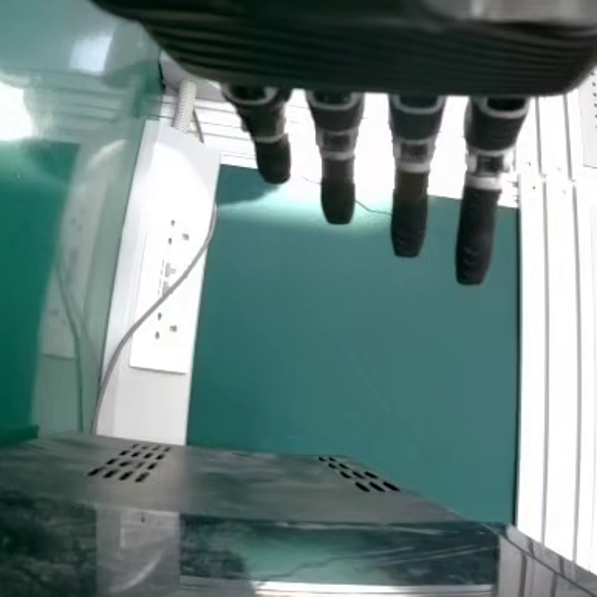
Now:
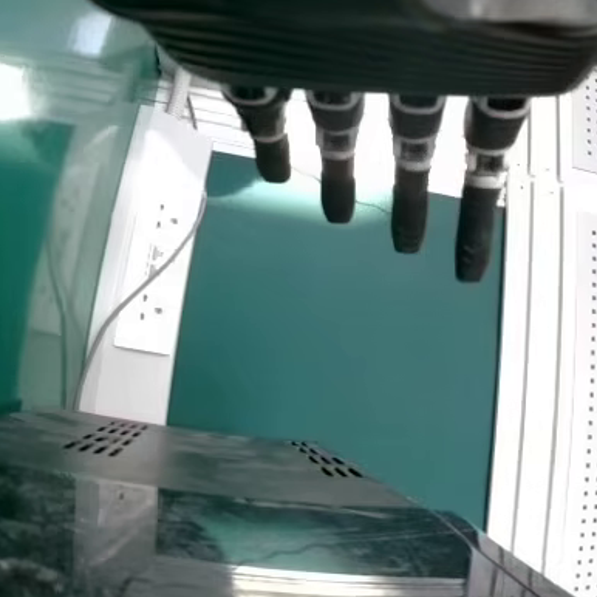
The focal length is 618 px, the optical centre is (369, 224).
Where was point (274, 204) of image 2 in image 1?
[284, 216]
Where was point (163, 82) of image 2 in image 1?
[167, 97]
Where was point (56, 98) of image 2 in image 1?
[60, 116]
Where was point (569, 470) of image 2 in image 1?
[596, 471]
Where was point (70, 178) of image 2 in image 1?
[78, 197]
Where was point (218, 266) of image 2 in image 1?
[232, 281]
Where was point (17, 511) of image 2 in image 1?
[48, 549]
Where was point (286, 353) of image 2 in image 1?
[305, 366]
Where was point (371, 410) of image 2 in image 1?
[394, 420]
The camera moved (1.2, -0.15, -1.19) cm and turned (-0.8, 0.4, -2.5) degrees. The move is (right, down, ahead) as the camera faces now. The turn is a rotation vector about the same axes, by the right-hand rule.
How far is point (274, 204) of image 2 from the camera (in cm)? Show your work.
Match in image 1: (284, 216)
Lens distortion: small
Corrected for the turn = (284, 216) rotated by (0.8, -0.4, 2.5) degrees = (280, 204)
Disparity in x = 280 - 274 = 6 px, too small to triangulate
Depth: about 81.9 cm
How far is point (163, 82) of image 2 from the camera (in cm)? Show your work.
Match in image 1: (167, 97)
Lens distortion: too large to triangulate
Depth: about 79.6 cm
